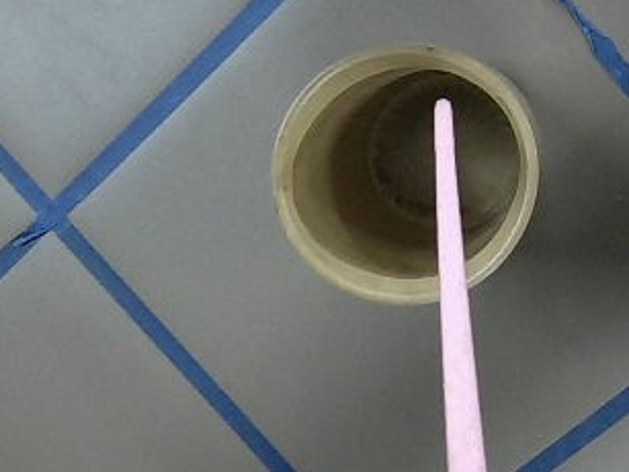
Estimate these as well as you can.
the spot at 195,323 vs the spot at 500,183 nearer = The spot at 500,183
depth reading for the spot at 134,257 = 46.1 cm
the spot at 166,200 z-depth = 45.2 cm
